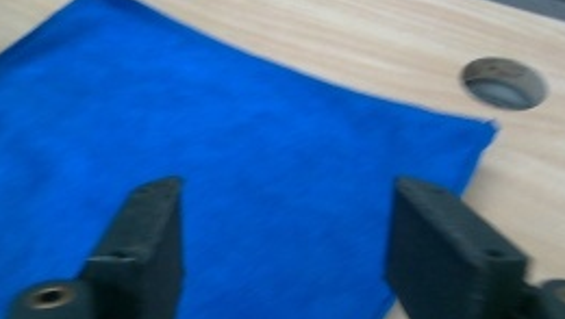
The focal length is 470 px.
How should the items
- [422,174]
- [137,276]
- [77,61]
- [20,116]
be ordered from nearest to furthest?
[137,276]
[422,174]
[20,116]
[77,61]

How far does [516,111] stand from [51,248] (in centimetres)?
26.6

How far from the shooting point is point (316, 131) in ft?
0.890

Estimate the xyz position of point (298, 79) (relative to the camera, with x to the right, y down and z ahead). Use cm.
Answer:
(1.0, -5.0, 30.1)

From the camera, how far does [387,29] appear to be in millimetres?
340

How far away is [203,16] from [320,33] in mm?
89

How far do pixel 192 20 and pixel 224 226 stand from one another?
18.5 cm

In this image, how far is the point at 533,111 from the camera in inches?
11.24

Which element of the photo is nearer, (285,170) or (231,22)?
(285,170)

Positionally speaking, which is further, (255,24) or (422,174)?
(255,24)

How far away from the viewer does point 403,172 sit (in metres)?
0.249

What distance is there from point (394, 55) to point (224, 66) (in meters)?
0.112

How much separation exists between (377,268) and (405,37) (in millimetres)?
181

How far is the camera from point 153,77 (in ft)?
0.999

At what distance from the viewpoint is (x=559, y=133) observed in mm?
274

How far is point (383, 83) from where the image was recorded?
30.2cm

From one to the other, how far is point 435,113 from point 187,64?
15.9 cm

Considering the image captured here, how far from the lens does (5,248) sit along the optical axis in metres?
0.219

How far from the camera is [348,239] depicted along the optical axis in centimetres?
22.5

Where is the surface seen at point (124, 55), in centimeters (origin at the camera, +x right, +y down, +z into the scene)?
(-10.8, -7.1, 31.9)

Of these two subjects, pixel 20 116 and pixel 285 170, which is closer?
pixel 285 170

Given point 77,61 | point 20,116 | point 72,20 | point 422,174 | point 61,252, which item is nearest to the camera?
point 61,252

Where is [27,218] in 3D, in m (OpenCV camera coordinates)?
(-0.131, 0.030, 0.231)
